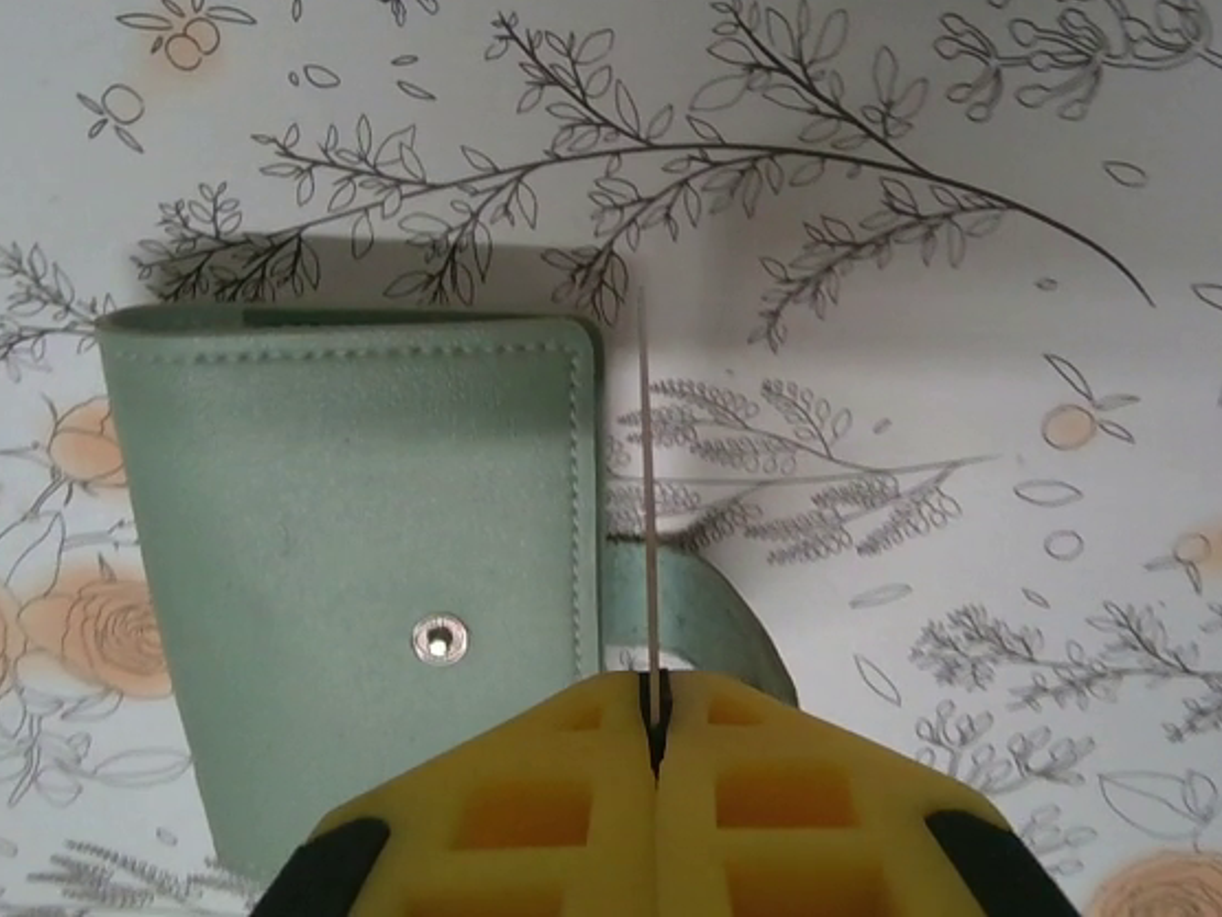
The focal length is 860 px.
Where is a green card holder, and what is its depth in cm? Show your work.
Pixel: (381, 564)
Edges: (154, 602), (599, 508)
Size in the image = sqrt((599 - 154)^2 + (602 - 508)^2) = 455 px
True size ≈ 7.7 cm
Distance from the camera = focal length * true size / size in the image = 860 * 7.7 / 455 = 14.6 cm
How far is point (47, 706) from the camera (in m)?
0.17
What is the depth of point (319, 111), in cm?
12.8
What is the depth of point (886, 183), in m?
0.13
